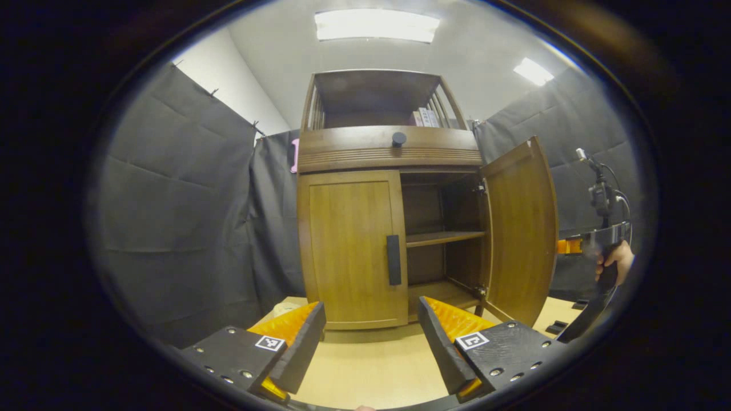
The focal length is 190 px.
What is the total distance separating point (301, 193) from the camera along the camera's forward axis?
29.8cm

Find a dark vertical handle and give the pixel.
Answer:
(393, 260)

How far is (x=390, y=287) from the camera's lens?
29.4 cm

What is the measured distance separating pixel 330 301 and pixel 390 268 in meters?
0.13

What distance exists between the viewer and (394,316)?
0.29 meters

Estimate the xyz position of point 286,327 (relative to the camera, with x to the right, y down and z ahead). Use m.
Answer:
(-0.047, 0.082, 0.082)

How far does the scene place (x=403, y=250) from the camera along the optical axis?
0.30 metres

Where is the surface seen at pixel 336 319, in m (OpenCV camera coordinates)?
(-0.051, 0.235, 0.282)

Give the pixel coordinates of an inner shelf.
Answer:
[442,237]

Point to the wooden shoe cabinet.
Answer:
(389, 154)

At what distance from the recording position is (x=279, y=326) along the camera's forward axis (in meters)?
0.08

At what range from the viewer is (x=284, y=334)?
73mm

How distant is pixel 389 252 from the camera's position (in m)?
0.29

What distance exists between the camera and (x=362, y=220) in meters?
0.29
